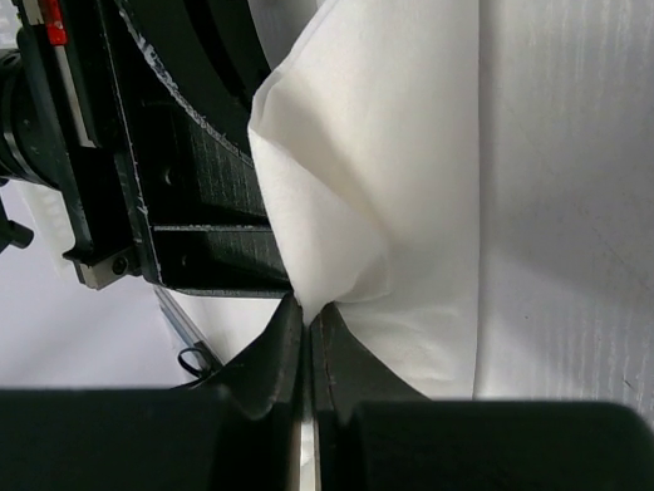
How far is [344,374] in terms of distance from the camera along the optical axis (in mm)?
85

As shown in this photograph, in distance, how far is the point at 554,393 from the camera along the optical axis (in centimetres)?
14.9

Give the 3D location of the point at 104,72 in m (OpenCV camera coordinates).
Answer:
(-0.068, -0.053, 0.148)

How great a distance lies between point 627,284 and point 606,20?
0.060 m

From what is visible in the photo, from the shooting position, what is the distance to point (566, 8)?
10.8 centimetres

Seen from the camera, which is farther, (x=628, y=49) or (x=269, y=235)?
(x=269, y=235)

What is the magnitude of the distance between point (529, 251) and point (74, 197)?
144 mm

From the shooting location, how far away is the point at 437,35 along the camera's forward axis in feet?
0.391

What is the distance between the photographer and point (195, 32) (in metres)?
0.159

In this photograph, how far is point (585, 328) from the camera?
0.435ft

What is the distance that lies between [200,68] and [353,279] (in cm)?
7.8

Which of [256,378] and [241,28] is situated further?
[241,28]

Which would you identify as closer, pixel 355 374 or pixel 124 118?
pixel 355 374

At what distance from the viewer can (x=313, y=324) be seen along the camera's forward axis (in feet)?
0.386

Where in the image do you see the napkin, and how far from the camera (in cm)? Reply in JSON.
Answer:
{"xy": [412, 188], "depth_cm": 13.7}

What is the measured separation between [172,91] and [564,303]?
125 mm

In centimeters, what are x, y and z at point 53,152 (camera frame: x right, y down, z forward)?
(-9.2, -3.1, 16.1)

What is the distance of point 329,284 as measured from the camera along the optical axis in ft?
0.418
